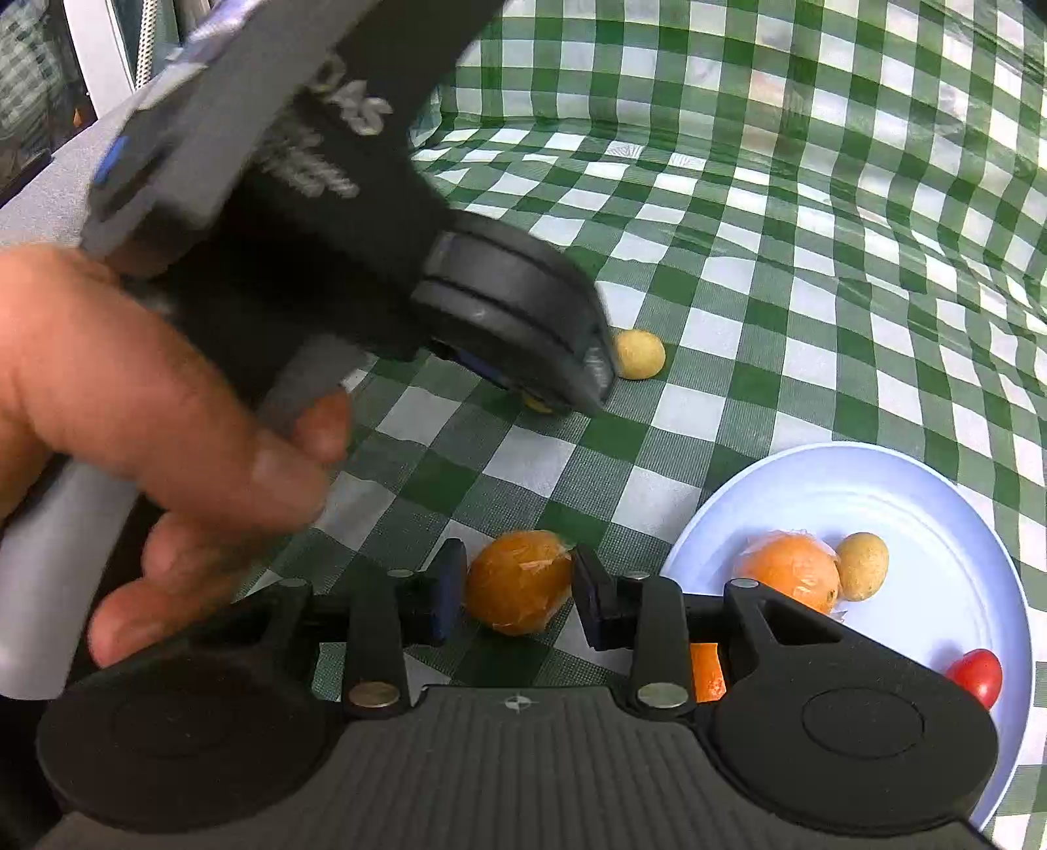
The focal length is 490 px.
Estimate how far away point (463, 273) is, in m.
0.09
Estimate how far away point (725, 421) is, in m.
0.23
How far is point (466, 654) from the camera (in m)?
0.17
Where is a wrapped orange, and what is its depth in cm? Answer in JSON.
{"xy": [519, 580], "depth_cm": 13.5}
